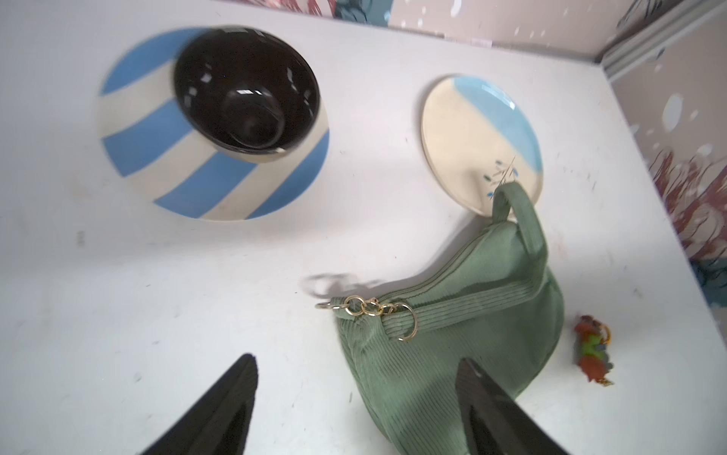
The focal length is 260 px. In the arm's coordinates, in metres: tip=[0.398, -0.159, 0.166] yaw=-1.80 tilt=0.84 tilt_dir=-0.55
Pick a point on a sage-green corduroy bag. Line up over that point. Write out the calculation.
Sage-green corduroy bag: pixel (471, 315)
Where the gripper would land: (303, 334)
Gap right in the image ≈ 0.172 m
Gap up in the image ≈ 0.015 m
Image right, in the arm's axes = (cos(yaw), sin(yaw)) = (cos(-1.80), sin(-1.80)) = (-0.227, -0.974)
Image up, in the arm's axes = (-sin(yaw), cos(yaw)) = (0.974, -0.227)
Move = gap right × image right + gap up × image up = 0.172 × (-0.227, -0.974) + 0.015 × (0.974, -0.227) = (-0.024, -0.171) m
Goal = tip + move = (0.398, -0.159) + (-0.024, -0.171) = (0.374, -0.330) m
Length of the move = √((-0.024)² + (-0.171)²) = 0.173 m
Already lined up (within 0.02 m)? 0.173 ≥ 0.02, so no
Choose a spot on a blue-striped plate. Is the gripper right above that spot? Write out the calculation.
Blue-striped plate: pixel (157, 165)
Where the gripper would land: (303, 334)
Gap right in the image ≈ -0.137 m
Gap up in the image ≈ 0.132 m
Image right, in the arm's axes = (cos(yaw), sin(yaw)) = (cos(-1.80), sin(-1.80)) = (-0.227, -0.974)
Image up, in the arm's axes = (-sin(yaw), cos(yaw)) = (0.974, -0.227)
Move = gap right × image right + gap up × image up = -0.137 × (-0.227, -0.974) + 0.132 × (0.974, -0.227) = (0.160, 0.103) m
Goal = tip + move = (0.398, -0.159) + (0.160, 0.103) = (0.558, -0.056) m
Length of the move = √(0.160² + 0.103²) = 0.190 m
Lined up (within 0.02 m)? 0.190 ≥ 0.02, so no
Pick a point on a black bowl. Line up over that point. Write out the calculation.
Black bowl: pixel (243, 90)
Where the gripper would land: (303, 334)
Gap right in the image ≈ -0.074 m
Gap up in the image ≈ 0.202 m
Image right, in the arm's axes = (cos(yaw), sin(yaw)) = (cos(-1.80), sin(-1.80)) = (-0.227, -0.974)
Image up, in the arm's axes = (-sin(yaw), cos(yaw)) = (0.974, -0.227)
Move = gap right × image right + gap up × image up = -0.074 × (-0.227, -0.974) + 0.202 × (0.974, -0.227) = (0.214, 0.026) m
Goal = tip + move = (0.398, -0.159) + (0.214, 0.026) = (0.612, -0.133) m
Length of the move = √(0.214² + 0.026²) = 0.216 m
Already lined up (within 0.02 m)? 0.216 ≥ 0.02, so no
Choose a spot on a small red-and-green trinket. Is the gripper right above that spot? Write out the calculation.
Small red-and-green trinket: pixel (592, 351)
Where the gripper would land: (303, 334)
Gap right in the image ≈ 0.355 m
Gap up in the image ≈ -0.026 m
Image right, in the arm's axes = (cos(yaw), sin(yaw)) = (cos(-1.80), sin(-1.80)) = (-0.227, -0.974)
Image up, in the arm's axes = (-sin(yaw), cos(yaw)) = (0.974, -0.227)
Move = gap right × image right + gap up × image up = 0.355 × (-0.227, -0.974) + (-0.026) × (0.974, -0.227) = (-0.106, -0.340) m
Goal = tip + move = (0.398, -0.159) + (-0.106, -0.340) = (0.292, -0.499) m
Length of the move = √((-0.106)² + (-0.340)²) = 0.356 m
Lined up (within 0.02 m)? 0.356 ≥ 0.02, so no
